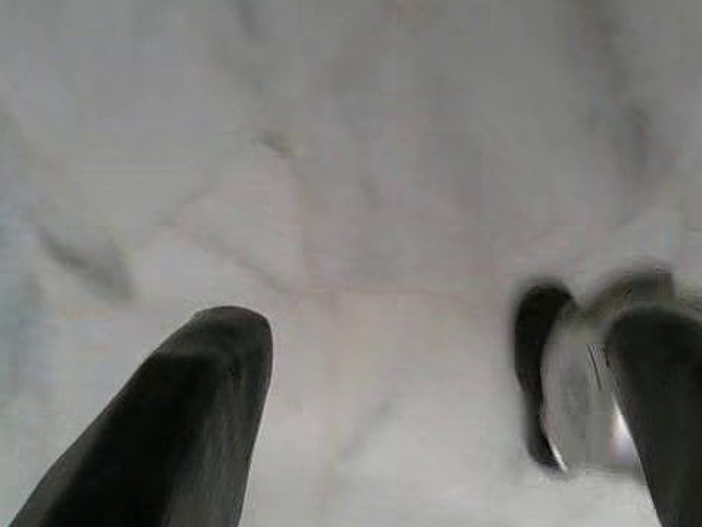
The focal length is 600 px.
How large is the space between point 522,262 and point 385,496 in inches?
11.40

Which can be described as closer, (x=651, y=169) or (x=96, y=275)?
(x=651, y=169)

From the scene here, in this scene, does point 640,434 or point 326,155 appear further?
point 326,155

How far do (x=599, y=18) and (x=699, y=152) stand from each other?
0.536 feet

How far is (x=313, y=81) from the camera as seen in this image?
62.7 cm

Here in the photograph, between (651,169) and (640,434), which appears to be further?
(651,169)

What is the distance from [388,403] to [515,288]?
0.180 metres

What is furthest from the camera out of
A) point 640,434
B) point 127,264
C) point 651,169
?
point 127,264

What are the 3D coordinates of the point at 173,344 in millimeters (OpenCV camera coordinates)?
(-23, 11, 81)

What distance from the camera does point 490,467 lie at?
23.83 inches

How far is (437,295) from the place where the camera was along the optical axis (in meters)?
0.612

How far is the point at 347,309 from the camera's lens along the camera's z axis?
632 mm

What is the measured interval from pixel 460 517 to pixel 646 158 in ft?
1.360

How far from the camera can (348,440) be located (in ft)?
2.087

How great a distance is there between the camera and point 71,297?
0.696 meters

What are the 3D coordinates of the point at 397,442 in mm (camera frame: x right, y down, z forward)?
(50, 191, 625)

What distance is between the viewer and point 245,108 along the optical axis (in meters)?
0.648

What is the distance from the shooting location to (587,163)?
58.0 centimetres

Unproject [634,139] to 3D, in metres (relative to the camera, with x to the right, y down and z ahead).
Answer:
(0.279, -0.122, 0.570)

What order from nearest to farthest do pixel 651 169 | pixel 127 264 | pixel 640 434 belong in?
pixel 640 434, pixel 651 169, pixel 127 264

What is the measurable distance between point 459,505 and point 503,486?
0.170 ft

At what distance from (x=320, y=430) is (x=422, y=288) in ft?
0.622

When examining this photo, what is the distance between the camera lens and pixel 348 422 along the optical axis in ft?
2.085
